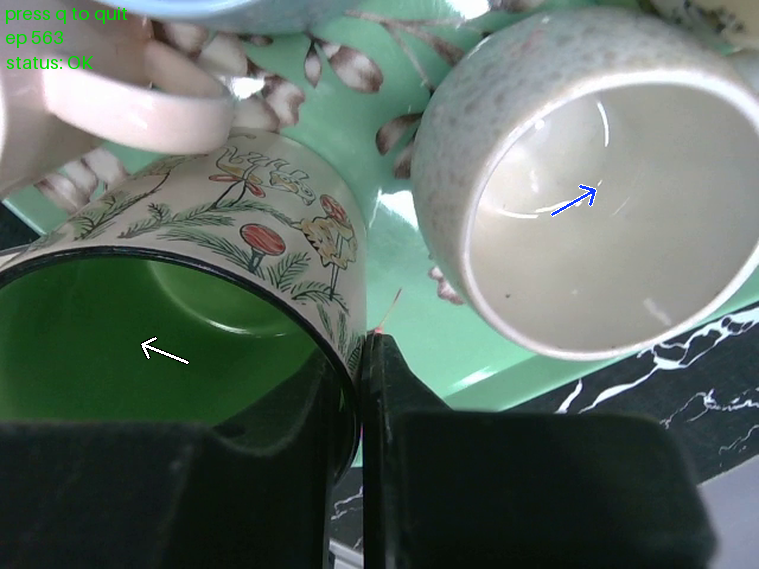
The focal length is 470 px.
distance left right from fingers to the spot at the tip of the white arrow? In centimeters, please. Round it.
8 centimetres left

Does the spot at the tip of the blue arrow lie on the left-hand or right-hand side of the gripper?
Right

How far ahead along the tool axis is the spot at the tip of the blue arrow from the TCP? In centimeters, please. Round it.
7 centimetres

